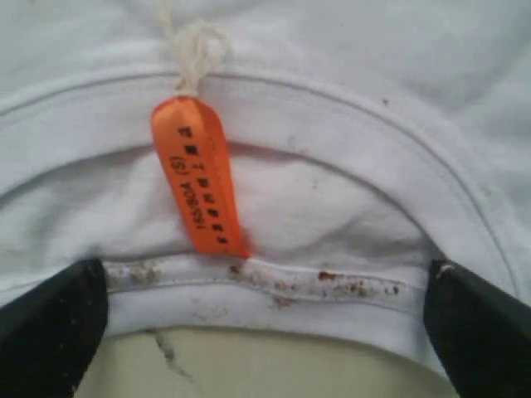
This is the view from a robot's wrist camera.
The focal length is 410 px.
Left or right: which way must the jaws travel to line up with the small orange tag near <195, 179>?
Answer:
Pretty sure it's left.
